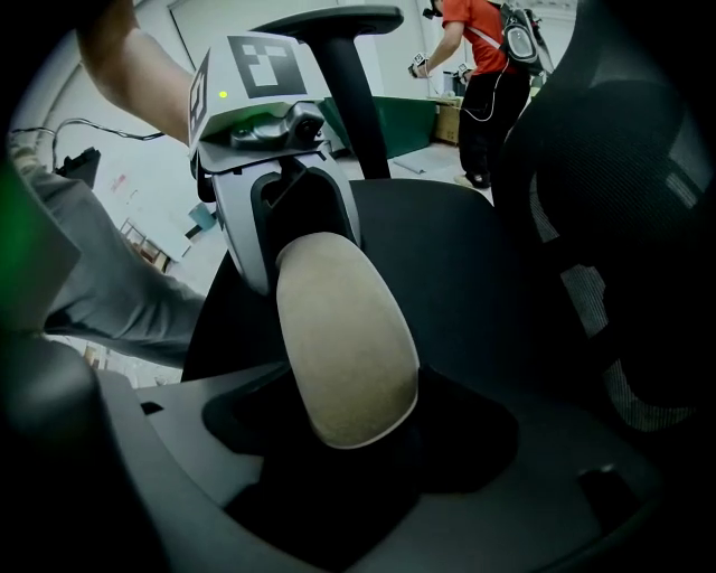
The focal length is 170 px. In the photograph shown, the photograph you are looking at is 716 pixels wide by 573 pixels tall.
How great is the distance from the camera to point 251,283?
0.310 ft

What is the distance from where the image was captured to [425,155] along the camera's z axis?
4.533 feet

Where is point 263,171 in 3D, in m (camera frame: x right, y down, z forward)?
(-0.067, -0.079, 0.096)

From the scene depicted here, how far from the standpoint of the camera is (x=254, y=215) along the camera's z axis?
94 millimetres

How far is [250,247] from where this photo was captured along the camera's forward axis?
9.3 cm

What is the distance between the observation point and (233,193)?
3.31 inches

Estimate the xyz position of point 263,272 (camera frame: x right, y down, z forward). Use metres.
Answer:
(-0.060, -0.007, 0.097)

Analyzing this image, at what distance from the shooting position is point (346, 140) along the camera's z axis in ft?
4.45

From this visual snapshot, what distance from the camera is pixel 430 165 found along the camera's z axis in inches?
49.14

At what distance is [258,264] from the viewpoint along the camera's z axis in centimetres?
9.6

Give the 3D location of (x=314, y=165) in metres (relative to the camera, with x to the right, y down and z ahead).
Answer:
(-0.040, -0.107, 0.131)

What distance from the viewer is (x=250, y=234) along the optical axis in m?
0.09
